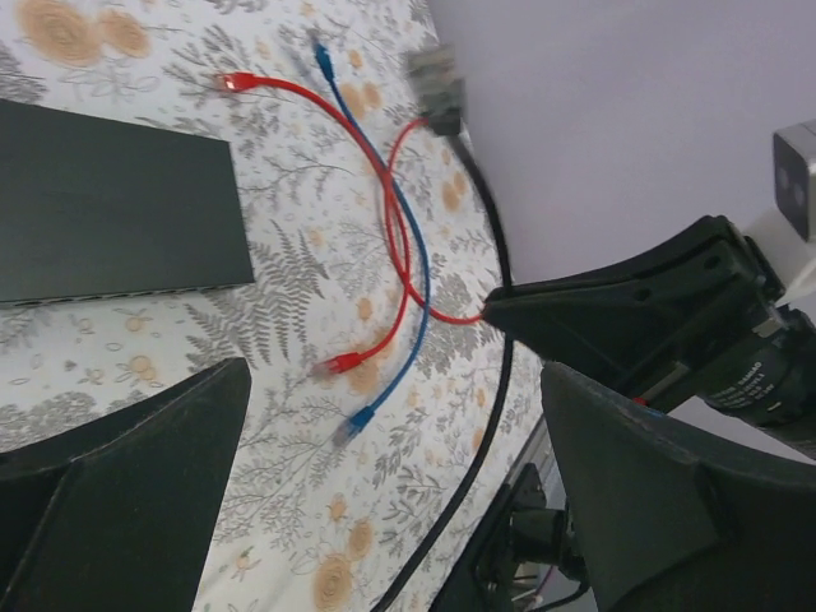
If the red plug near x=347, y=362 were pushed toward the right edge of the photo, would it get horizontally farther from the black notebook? yes
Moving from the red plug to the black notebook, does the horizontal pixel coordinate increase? no
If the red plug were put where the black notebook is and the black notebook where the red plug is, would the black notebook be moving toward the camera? no
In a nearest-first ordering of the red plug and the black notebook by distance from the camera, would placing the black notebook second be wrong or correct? wrong
